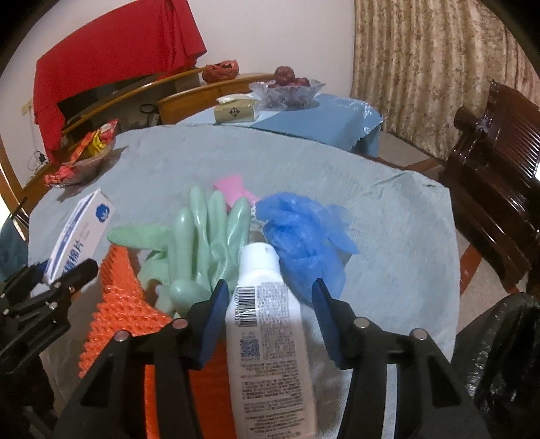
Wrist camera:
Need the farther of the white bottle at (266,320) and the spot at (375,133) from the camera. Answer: The spot at (375,133).
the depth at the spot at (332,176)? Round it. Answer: 29 centimeters.
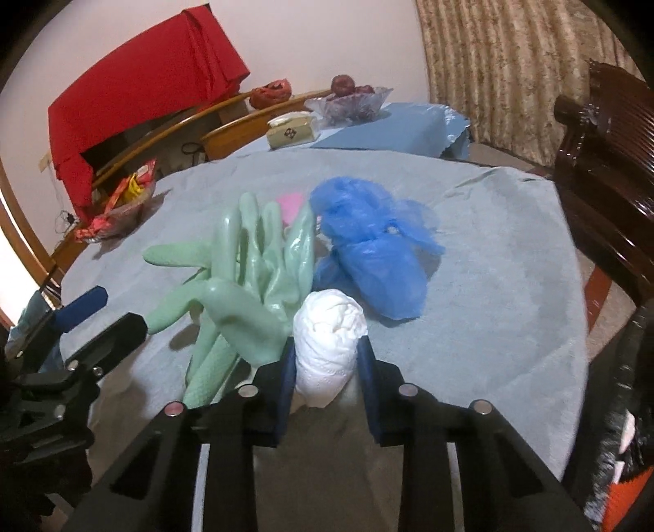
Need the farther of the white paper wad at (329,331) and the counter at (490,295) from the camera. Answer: The counter.
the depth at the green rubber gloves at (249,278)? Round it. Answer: 13 centimeters.
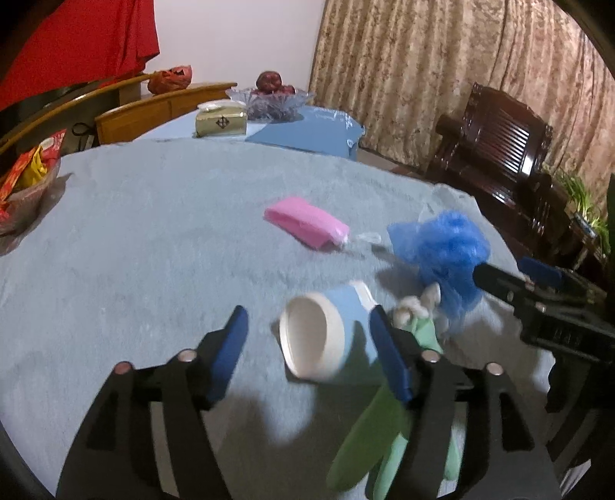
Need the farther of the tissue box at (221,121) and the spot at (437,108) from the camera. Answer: The spot at (437,108).
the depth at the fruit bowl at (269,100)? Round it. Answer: 51 centimeters.
